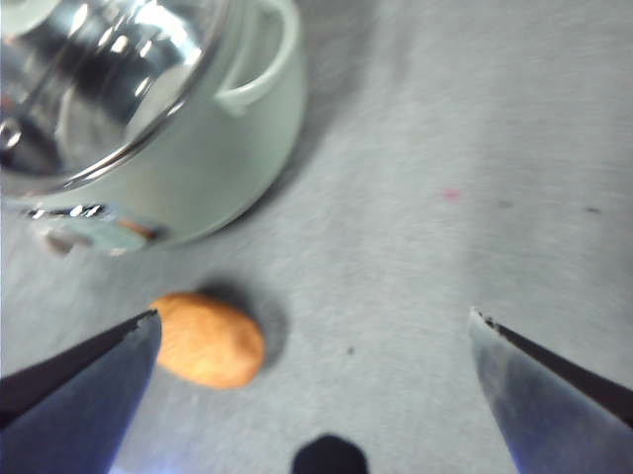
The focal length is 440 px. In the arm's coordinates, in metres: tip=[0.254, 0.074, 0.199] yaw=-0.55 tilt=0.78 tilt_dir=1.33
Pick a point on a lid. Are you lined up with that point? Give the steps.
Lid: pixel (97, 71)
Going straight down, the gripper lands at: (400, 368)
Gap right in the picture ≈ -0.241 m
Gap up in the picture ≈ 0.243 m
Picture right, in the arm's axes = (cos(yaw), sin(yaw)) = (cos(-0.55), sin(-0.55)) = (0.853, -0.523)
Picture up, in the arm's axes = (-sin(yaw), cos(yaw)) = (0.523, 0.853)
Move = gap right × picture right + gap up × picture up = -0.241 × (0.853, -0.523) + 0.243 × (0.523, 0.853) = (-0.078, 0.333) m
New position = tip + move = (0.254, 0.074) + (-0.078, 0.333) = (0.176, 0.407) m
Distance to move = √((-0.078)² + 0.333²) = 0.342 m
Lined up (within 0.02 m)? 0.342 ≥ 0.02, so no
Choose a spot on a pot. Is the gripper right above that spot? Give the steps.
Pot: pixel (174, 145)
Going straight down, the gripper lands at: (400, 368)
Gap right in the picture ≈ -0.107 m
Gap up in the picture ≈ 0.113 m
Picture right, in the arm's axes = (cos(yaw), sin(yaw)) = (cos(-0.55), sin(-0.55)) = (0.853, -0.523)
Picture up, in the arm's axes = (-sin(yaw), cos(yaw)) = (0.523, 0.853)
Move = gap right × picture right + gap up × picture up = -0.107 × (0.853, -0.523) + 0.113 × (0.523, 0.853) = (-0.032, 0.152) m
New position = tip + move = (0.254, 0.074) + (-0.032, 0.152) = (0.222, 0.226) m
Distance to move = √((-0.032)² + 0.152²) = 0.155 m
Lined up (within 0.02 m)? 0.155 ≥ 0.02, so no
